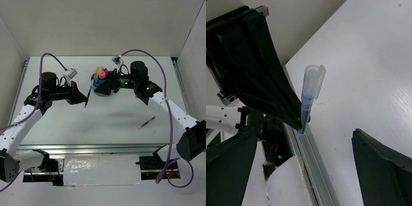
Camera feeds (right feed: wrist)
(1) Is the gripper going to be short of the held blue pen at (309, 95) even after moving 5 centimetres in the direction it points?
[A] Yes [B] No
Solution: [B]
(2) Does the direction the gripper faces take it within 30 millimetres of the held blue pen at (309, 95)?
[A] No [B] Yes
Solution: [B]
